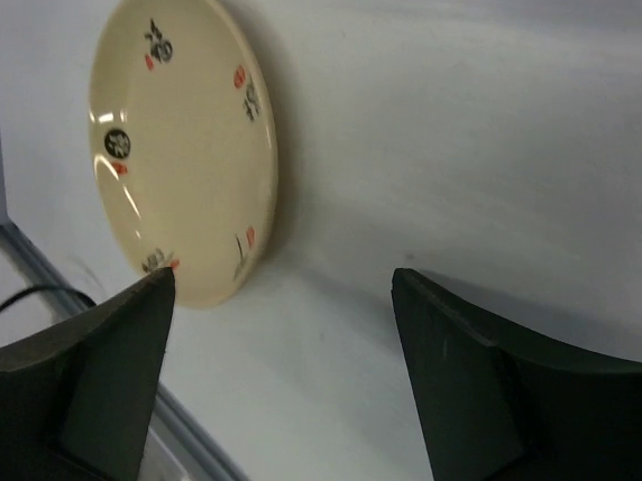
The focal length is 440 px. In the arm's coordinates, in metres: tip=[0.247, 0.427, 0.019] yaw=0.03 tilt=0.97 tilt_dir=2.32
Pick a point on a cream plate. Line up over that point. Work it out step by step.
Cream plate: at (182, 133)
Spot straight below the gripper: (334, 266)
Offset right in the picture ≈ -0.088 m
Offset up in the picture ≈ 0.051 m
Picture right, in the arm's axes = (cos(yaw), sin(yaw)) = (cos(0.03), sin(0.03)) = (1.000, 0.030)
Picture up, in the arm's axes = (-sin(yaw), cos(yaw)) = (-0.030, 1.000)
Move = offset right × picture right + offset up × picture up = -0.088 × (1.000, 0.030) + 0.051 × (-0.030, 1.000) = (-0.090, 0.048) m
New position = tip + move = (0.247, 0.427) + (-0.090, 0.048) = (0.157, 0.475) m
Length of the move = √((-0.090)² + 0.048²) = 0.102 m
Already lined up (within 0.02 m)? 0.102 ≥ 0.02, so no
